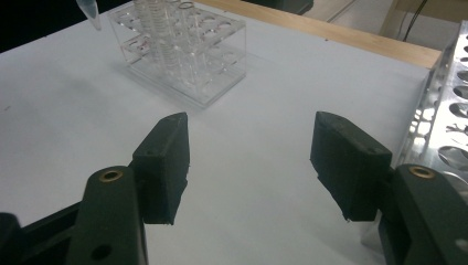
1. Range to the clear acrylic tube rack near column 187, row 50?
Looks like 23.2 centimetres.
